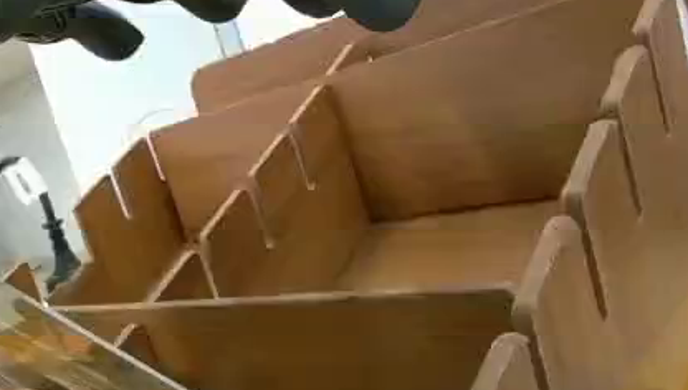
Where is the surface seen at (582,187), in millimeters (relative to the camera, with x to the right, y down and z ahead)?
(40, -1, 129)

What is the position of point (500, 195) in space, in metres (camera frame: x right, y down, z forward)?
(0.046, 0.000, 0.225)

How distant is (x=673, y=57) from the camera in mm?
167

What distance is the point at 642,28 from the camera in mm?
160

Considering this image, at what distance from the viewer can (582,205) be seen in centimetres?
12.8

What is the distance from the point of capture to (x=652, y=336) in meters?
0.144

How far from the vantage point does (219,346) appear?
164 mm

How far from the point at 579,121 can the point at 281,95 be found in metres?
0.103

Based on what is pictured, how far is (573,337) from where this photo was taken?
0.121 m

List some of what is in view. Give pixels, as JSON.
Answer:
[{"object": "card", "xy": [57, 359]}]

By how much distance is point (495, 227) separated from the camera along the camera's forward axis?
219mm

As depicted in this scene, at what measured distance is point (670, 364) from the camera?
0.490 feet
